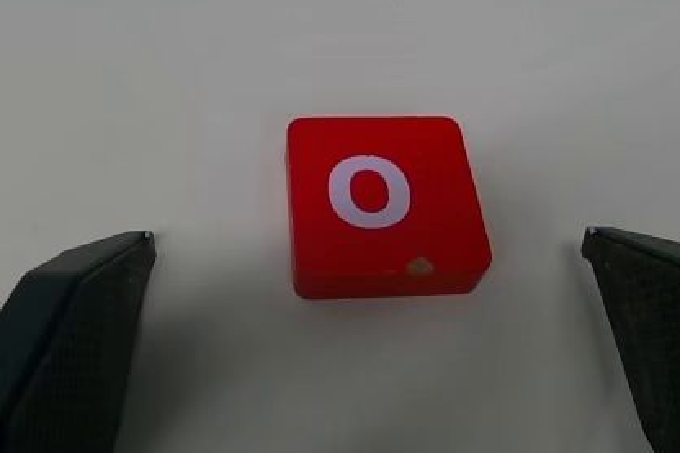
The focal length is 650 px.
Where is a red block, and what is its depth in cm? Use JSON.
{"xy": [386, 219], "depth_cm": 10.7}
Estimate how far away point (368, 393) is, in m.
0.104
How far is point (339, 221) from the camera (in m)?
0.107
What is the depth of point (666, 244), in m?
0.091
